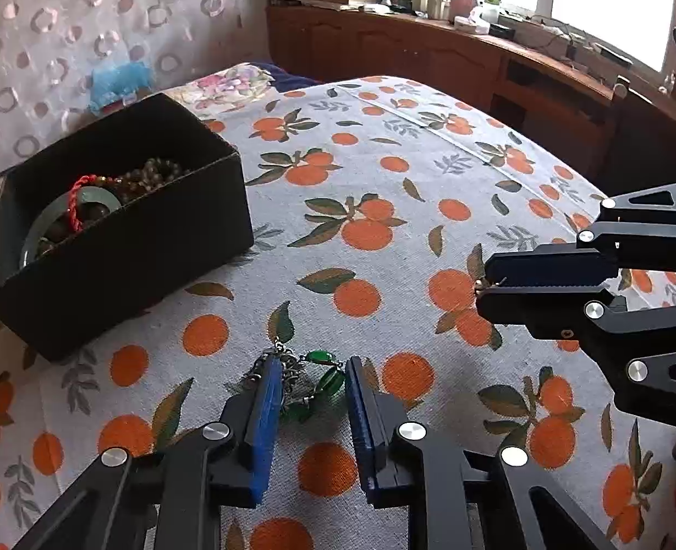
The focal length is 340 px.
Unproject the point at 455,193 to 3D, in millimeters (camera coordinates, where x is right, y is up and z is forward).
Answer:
(79, 54, 213)

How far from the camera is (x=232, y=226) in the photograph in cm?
15.2

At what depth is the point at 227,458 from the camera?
0.068m

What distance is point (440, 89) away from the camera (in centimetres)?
118.8

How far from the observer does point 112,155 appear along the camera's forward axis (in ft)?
0.600

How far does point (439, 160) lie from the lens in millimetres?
239

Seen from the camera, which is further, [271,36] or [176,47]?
[271,36]

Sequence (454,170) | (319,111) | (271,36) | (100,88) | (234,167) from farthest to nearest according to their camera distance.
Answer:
(271,36) > (100,88) > (319,111) > (454,170) > (234,167)

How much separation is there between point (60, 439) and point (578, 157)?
4.439 ft

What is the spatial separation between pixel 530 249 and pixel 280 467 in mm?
180

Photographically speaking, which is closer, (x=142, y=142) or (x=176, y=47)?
(x=142, y=142)

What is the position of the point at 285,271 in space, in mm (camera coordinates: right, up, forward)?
(-26, 2, 164)

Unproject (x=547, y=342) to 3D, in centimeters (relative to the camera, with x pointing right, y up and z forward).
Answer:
(10.5, -3.3, 14.4)

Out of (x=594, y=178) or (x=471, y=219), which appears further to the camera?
(x=594, y=178)

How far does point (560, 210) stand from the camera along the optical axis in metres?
0.215

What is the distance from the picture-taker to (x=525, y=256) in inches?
5.00

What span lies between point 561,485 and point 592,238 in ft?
0.344

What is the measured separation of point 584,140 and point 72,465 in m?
1.329

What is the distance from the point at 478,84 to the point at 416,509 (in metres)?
1.353

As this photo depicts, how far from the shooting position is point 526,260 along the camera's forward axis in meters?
0.127

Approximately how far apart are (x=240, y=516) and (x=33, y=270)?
4.70 inches

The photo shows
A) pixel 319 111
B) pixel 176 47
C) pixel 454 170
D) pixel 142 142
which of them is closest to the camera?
pixel 142 142

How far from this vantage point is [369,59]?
135.4 cm
